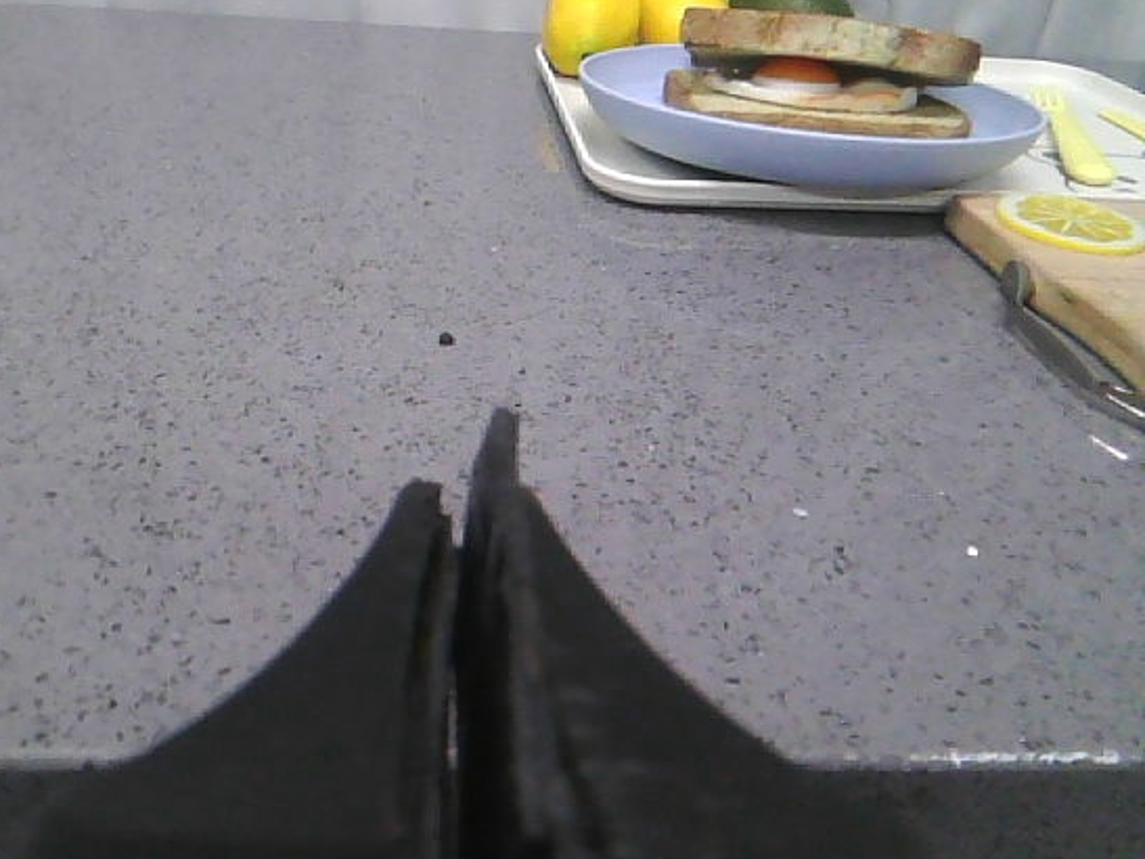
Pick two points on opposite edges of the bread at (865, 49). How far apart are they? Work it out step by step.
True size ≈ 13.8 cm
Edges: (680, 33), (979, 59)
Size in pixels = √((979 - 680)² + (59 - 33)²) = 300 px
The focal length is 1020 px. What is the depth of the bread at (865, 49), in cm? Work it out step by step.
Depth = focal length × true size / size in pixels = 1020 × 13.8 / 300 = 46.9 cm
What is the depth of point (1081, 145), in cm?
55.1
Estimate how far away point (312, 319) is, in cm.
35.8
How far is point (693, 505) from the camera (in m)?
0.28
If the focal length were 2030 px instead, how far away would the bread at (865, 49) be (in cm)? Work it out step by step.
Depth = focal length × true size / size in pixels = 2030 × 13.8 / 300 = 93.4 cm
